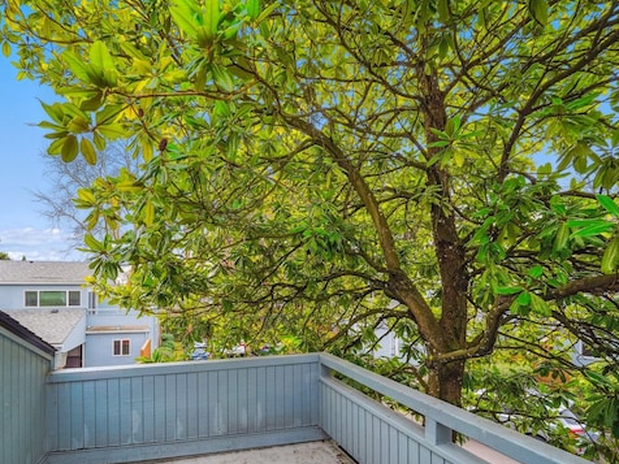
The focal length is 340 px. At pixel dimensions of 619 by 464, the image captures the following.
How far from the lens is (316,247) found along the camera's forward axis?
1864 mm

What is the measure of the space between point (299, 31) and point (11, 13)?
5.76ft

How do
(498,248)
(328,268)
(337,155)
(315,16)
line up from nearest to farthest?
(498,248) < (315,16) < (337,155) < (328,268)

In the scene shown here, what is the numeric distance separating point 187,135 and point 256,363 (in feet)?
6.39

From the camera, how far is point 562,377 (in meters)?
2.70

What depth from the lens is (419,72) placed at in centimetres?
226

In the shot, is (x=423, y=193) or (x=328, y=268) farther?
(x=328, y=268)

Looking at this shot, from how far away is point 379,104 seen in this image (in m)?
3.35

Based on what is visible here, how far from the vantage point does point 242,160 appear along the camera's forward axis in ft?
6.37

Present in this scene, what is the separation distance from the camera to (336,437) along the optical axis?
8.83ft

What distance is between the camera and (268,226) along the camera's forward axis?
231 centimetres

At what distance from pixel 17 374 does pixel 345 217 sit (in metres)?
2.29

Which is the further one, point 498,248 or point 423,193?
point 423,193

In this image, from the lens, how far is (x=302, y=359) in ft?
9.61

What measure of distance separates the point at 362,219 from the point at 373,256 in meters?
0.62

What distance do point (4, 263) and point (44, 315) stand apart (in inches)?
115

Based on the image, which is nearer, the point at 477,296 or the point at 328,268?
the point at 477,296

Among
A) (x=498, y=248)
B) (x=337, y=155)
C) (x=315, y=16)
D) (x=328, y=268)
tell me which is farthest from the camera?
(x=328, y=268)

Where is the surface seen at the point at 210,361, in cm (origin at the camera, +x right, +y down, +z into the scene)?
(-81, 105, 265)

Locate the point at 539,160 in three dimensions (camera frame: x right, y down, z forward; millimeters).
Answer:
(2316, -729, 3796)

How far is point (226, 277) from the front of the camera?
8.47 feet

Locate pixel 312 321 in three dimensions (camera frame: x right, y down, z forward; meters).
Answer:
(0.01, 0.87, 3.29)

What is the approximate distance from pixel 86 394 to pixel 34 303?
9518 mm
